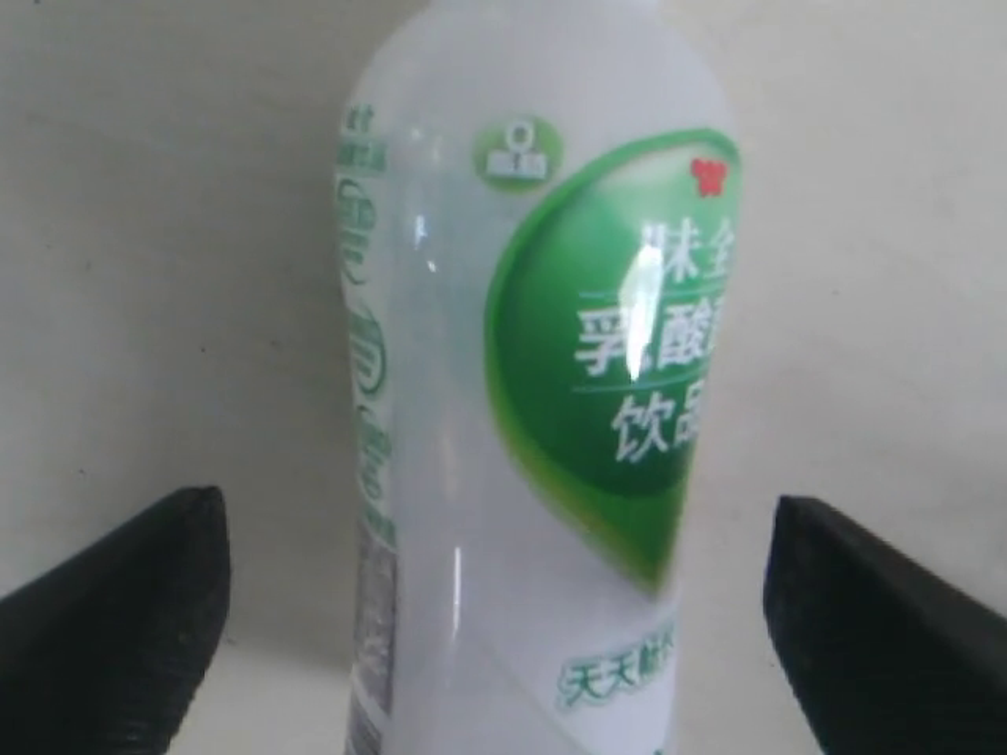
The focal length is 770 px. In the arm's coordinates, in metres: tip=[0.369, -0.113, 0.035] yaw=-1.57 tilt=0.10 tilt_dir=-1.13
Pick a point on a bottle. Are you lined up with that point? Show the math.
Bottle: at (520, 395)
Spot straight below the gripper: (511, 549)
Error right in the image ~ 0.000 m
Error up in the image ~ 0.028 m
Image right, in the arm's axes = (cos(yaw), sin(yaw)) = (cos(-1.57), sin(-1.57)) = (0.001, -1.000)
Image up, in the arm's axes = (-sin(yaw), cos(yaw)) = (1.000, 0.001)
Move = error right * image right + error up * image up = 0.000 * (0.001, -1.000) + 0.028 * (1.000, 0.001) = (0.028, 0.000) m
New position = tip + move = (0.369, -0.113) + (0.028, 0.000) = (0.397, -0.113) m
Length of the move = sqrt(0.028**2 + 0.000**2) = 0.028 m
Lined up (within 0.02 m)? 0.028 >= 0.02, so no
